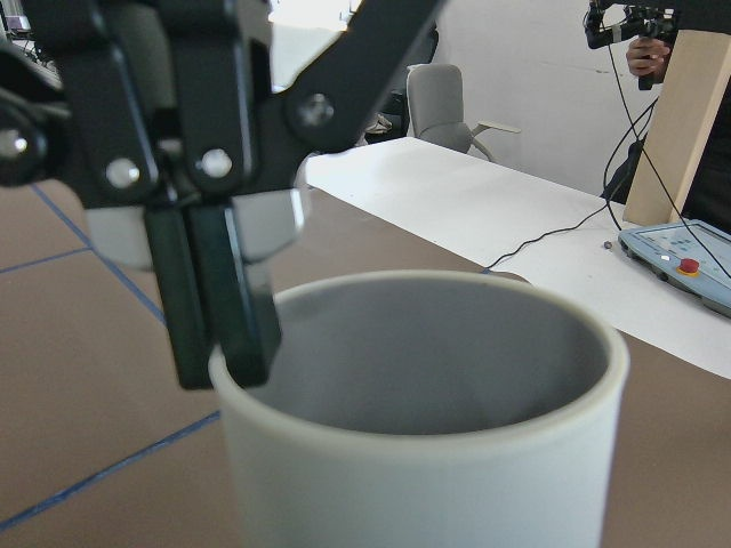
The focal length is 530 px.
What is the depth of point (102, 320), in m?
0.608
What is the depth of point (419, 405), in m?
0.156
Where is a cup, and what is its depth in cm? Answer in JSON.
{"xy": [435, 410], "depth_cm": 15.5}
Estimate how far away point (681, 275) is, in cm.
90.9
